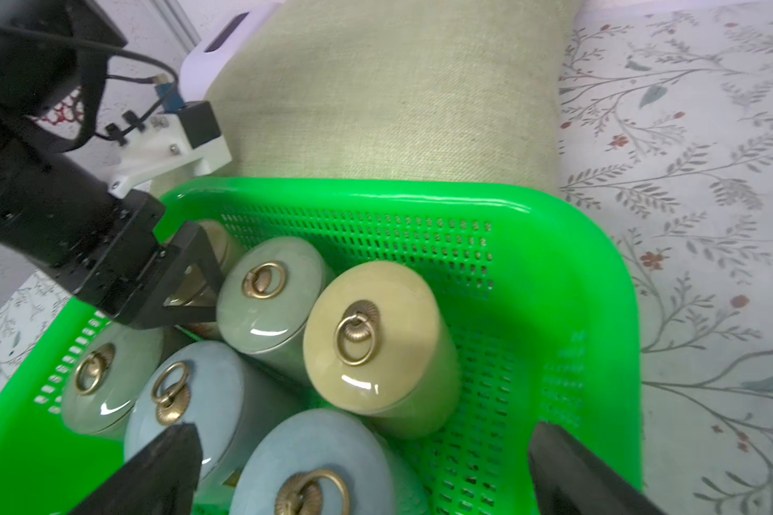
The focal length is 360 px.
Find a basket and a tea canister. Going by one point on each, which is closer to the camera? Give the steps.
Basket: at (522, 268), depth ≈ 21.9 cm
Tea canister: at (380, 352), depth ≈ 17.4 cm
Depths: 17.4 < 21.9
Closer to the camera: tea canister
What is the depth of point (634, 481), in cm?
12.4
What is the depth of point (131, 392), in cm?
23.0
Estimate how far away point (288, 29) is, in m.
0.349
